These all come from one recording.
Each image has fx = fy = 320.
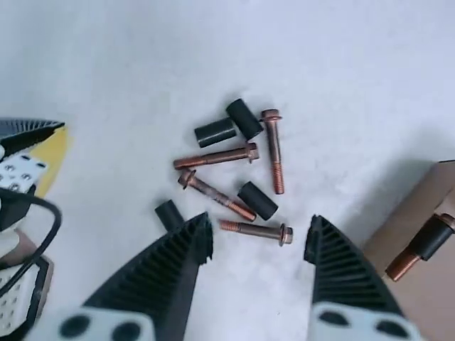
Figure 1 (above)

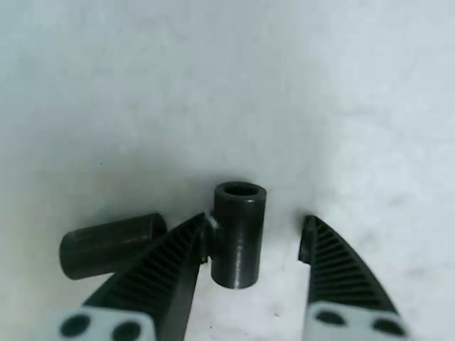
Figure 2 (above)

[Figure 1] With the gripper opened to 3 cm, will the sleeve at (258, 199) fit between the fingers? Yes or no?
yes

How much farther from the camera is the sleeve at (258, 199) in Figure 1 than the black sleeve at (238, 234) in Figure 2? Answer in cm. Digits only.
14.2

